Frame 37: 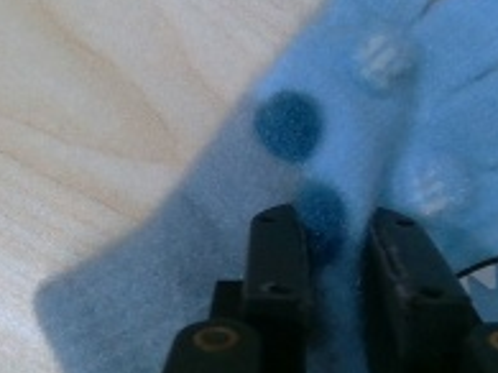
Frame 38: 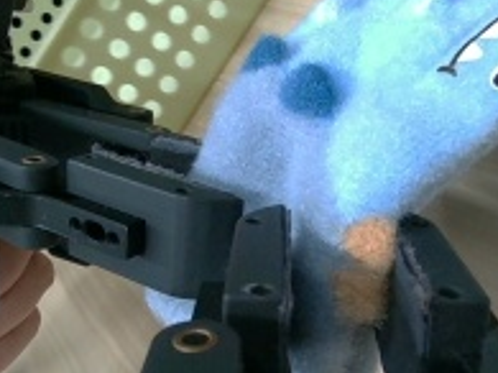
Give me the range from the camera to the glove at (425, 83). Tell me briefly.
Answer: Depth: 9 cm.
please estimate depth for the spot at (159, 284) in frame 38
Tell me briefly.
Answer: About 13 cm from the camera.
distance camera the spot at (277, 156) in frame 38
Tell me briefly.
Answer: Close to 11 cm.
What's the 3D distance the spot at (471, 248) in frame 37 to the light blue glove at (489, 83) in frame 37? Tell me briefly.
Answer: Estimated: 3 cm.
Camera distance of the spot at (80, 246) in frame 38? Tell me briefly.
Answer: 13 cm from the camera.
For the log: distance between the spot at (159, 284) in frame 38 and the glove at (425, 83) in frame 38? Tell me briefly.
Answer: Around 7 cm, point to point.
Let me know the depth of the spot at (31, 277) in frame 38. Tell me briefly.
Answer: 21 cm or so.
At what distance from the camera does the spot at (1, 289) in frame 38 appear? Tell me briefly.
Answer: Around 19 cm.
